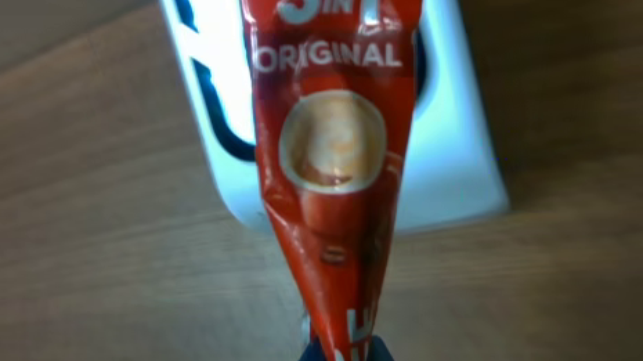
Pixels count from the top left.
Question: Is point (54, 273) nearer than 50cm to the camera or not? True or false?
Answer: True

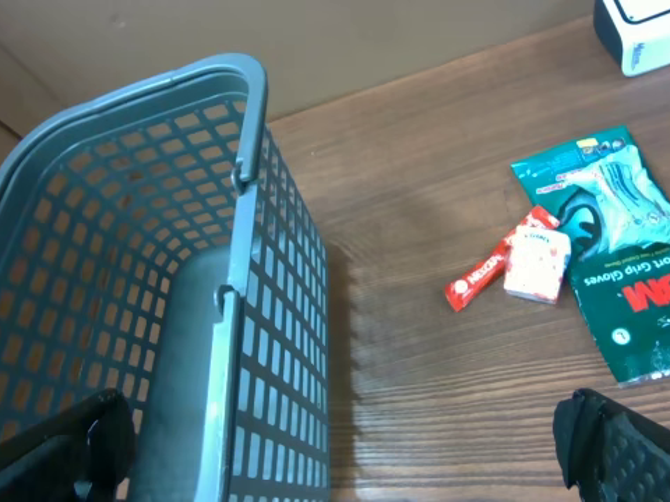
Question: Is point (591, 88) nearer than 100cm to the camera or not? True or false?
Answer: True

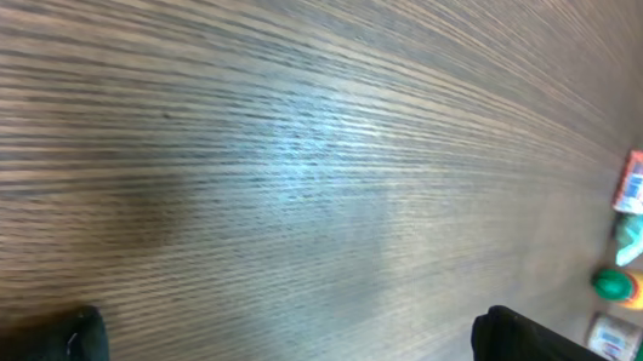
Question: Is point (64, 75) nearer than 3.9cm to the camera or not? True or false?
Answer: False

